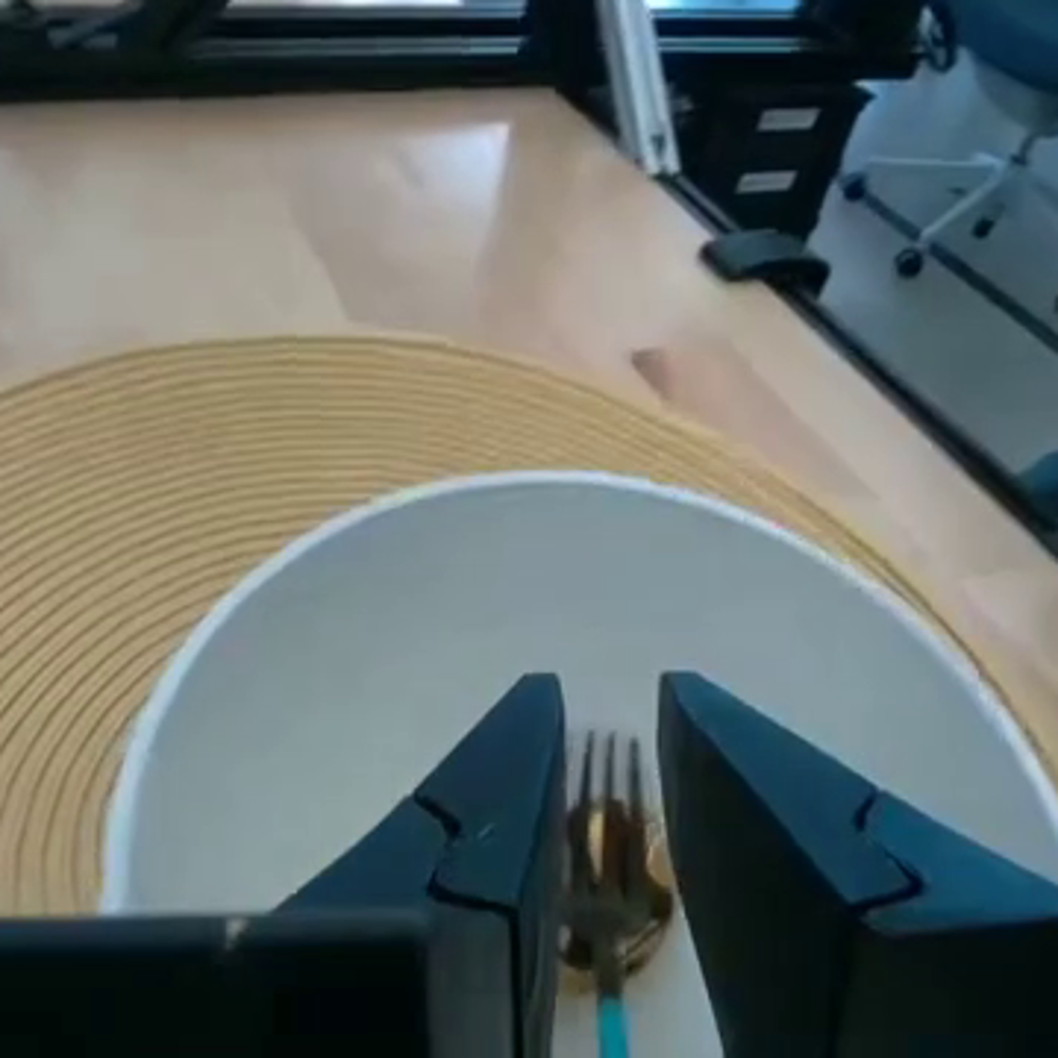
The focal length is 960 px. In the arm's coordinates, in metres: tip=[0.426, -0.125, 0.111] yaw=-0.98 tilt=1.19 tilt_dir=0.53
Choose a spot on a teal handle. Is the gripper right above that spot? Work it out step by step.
Teal handle: pixel (609, 1000)
Going straight down, the gripper lands: below the picture
Gap right in the picture ~ 0.022 m
Gap up in the picture ~ 0.010 m
Picture right, in the arm's axes = (cos(yaw), sin(yaw)) = (cos(-0.98), sin(-0.98)) = (0.557, -0.830)
Picture up, in the arm's axes = (-sin(yaw), cos(yaw)) = (0.830, 0.557)
Move = gap right * picture right + gap up * picture up = 0.022 * (0.557, -0.830) + 0.010 * (0.830, 0.557) = (0.021, -0.013) m
Target = tip + move = (0.426, -0.125) + (0.021, -0.013) = (0.447, -0.138) m
Distance to move = sqrt(0.021**2 + (-0.013)**2) = 0.025 m
Lined up (within 0.02 m)? 0.025 >= 0.02, so no
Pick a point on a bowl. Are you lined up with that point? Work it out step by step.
Bowl: pixel (603, 577)
Going straight down, the gripper lands: below the picture
Gap right in the picture ~ 0.016 m
Gap up in the picture ~ 0.078 m
Picture right, in the arm's axes = (cos(yaw), sin(yaw)) = (cos(-0.98), sin(-0.98)) = (0.557, -0.830)
Picture up, in the arm's axes = (-sin(yaw), cos(yaw)) = (0.830, 0.557)
Move = gap right * picture right + gap up * picture up = 0.016 * (0.557, -0.830) + 0.078 * (0.830, 0.557) = (0.074, 0.030) m
Target = tip + move = (0.426, -0.125) + (0.074, 0.030) = (0.500, -0.095) m
Distance to move = sqrt(0.074**2 + 0.030**2) = 0.080 m
Lined up (within 0.02 m)? 0.080 >= 0.02, so no
